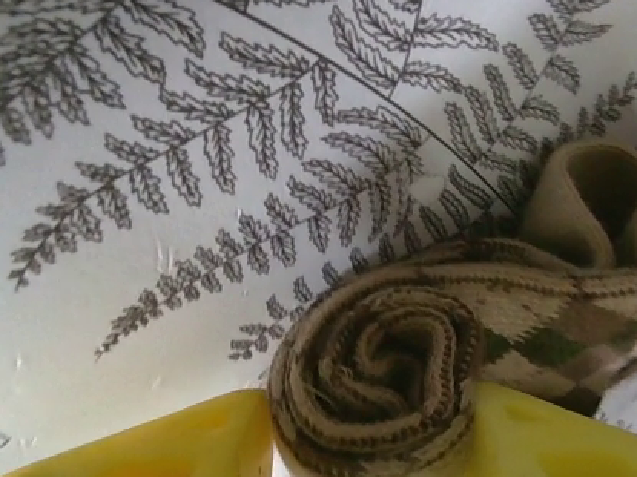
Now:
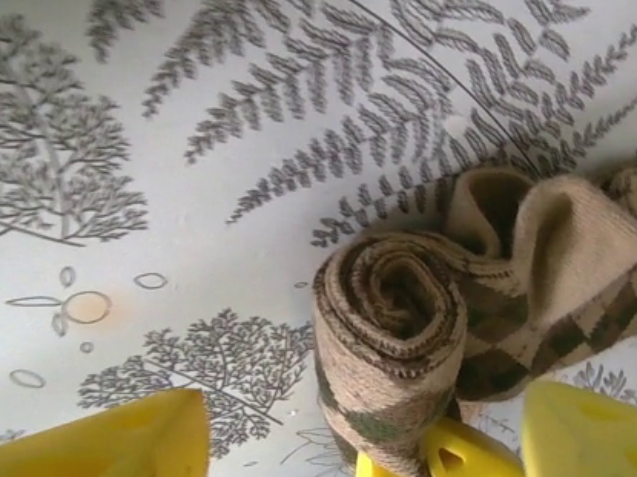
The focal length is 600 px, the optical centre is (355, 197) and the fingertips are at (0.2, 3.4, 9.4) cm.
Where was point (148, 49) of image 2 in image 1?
out of view
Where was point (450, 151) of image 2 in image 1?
[420, 221]
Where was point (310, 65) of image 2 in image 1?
[207, 128]
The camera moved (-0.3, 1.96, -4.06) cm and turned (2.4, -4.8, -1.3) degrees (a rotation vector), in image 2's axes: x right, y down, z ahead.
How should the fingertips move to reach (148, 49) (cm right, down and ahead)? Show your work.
In image 1: out of view, so can't triangulate
Depth by eye ~ 10.0 cm
Right of the camera = (x - centre x) * depth / focal length = (148 - 355) * 10.0 / 600 = -3.5 cm
Down from the camera = (y - centre y) * depth / focal length = (49 - 197) * 10.0 / 600 = -2.5 cm
From the fingertips = (right, down, depth) - fingertips = (-3.5, -2.5, 10.0) - (0.2, 3.4, 9.4) = (-3.7, -5.9, 0.6) cm
If I closed now, would that point be between the fingertips? no
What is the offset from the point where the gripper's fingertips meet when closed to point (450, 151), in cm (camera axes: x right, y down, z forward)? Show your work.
In image 1: (420, 221)
Lens distortion: small
Corrected for the turn = (420, 221) rotated by (-2.4, 4.8, 1.3) degrees = (471, 249)
Shift in y = 249 - 151 = 98 px
Pixels from centre = 249 - 197 = 52 px
Depth = (focal length * move down - pixels from centre * move ahead) / shift = (600 * 1.96 - 52 * (-4.06)) / 98 = (1176 - (-211.12)) / 98 = 1387.12 / 98 = 14.2 cm
Right of the camera = (x - centre x) * depth / focal length = (450 - 355) * 14.2 / 600 = 2.2 cm
Down from the camera = (y - centre y) * depth / focal length = (151 - 197) * 14.2 / 600 = -1.1 cm
From the fingertips = (right, down, depth) - fingertips = (2.2, -1.1, 14.2) - (0.2, 3.4, 9.4) = (2.0, -4.5, 4.8) cm
If I closed now, would that point be between the fingertips? no
